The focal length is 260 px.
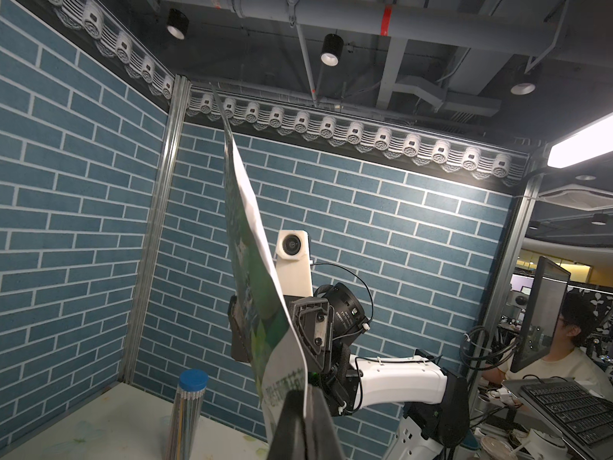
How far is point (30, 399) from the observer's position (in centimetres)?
58.5

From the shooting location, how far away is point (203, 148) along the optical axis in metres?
0.819

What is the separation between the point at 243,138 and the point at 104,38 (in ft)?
1.167

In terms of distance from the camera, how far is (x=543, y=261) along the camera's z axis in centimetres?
50.8

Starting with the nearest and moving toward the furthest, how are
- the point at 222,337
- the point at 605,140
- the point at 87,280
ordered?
1. the point at 605,140
2. the point at 87,280
3. the point at 222,337

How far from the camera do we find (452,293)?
0.710m

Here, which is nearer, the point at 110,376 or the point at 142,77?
the point at 142,77

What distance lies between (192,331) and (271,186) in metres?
0.511

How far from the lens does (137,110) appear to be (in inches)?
27.84

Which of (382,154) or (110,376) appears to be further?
(110,376)

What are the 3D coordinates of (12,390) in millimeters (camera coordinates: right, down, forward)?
(-662, 336, 545)

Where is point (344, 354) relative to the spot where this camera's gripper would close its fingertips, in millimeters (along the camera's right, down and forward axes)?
(54, 106, 255)

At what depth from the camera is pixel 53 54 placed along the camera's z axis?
1.667ft

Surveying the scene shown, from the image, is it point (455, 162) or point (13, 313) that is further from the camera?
point (455, 162)

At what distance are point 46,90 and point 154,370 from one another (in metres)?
0.777

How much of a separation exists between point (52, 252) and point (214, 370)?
527mm

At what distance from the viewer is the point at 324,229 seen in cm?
76.0

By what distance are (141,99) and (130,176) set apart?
0.643 feet

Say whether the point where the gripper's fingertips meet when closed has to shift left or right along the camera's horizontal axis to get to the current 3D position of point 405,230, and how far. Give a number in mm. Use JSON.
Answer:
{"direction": "right", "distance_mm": 280}

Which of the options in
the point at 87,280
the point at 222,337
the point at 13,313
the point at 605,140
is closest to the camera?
the point at 605,140

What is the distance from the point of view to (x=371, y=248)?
74.2cm

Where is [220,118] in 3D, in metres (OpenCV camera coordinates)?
(-0.265, -0.317, 0.812)

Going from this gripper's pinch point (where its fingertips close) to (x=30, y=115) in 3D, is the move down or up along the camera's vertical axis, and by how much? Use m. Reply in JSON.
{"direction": "up", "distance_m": 0.259}

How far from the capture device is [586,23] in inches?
64.39

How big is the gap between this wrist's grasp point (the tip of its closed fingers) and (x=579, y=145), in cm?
68.6

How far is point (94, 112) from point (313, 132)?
529mm

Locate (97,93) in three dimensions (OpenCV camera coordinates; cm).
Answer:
(-47.4, -28.8, 59.8)
